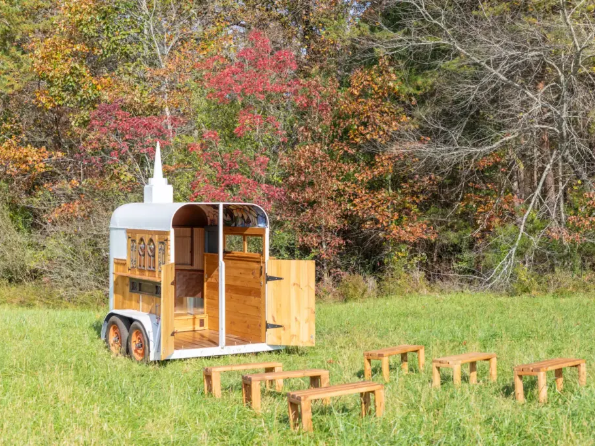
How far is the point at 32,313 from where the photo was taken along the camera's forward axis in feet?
48.4

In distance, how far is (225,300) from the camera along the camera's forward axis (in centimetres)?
1107

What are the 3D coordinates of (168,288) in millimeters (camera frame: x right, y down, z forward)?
(-1564, 798, 9199)

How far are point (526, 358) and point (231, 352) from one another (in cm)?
364

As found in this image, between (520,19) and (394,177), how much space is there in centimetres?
493

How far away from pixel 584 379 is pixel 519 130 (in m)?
10.3

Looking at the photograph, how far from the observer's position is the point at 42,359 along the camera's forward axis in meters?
9.03

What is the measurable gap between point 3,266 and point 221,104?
8.10 m

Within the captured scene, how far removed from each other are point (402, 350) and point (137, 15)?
50.4ft

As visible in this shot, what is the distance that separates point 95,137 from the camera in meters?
18.9

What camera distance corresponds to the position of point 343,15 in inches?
821

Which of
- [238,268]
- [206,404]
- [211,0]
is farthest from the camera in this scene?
[211,0]

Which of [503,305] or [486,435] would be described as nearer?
[486,435]

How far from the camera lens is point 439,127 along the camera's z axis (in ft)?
59.7

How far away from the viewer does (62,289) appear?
63.4 ft

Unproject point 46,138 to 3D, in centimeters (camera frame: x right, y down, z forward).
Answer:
(-739, -248, 2242)

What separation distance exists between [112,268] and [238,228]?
6.31 ft

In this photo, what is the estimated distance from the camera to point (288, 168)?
18079 millimetres

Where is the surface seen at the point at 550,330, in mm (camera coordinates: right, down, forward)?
(3685, 1562, 11078)

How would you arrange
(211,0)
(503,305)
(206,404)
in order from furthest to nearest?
(211,0), (503,305), (206,404)

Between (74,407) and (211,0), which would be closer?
(74,407)

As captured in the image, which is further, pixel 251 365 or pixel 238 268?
pixel 238 268

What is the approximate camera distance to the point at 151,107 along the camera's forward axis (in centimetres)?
1987
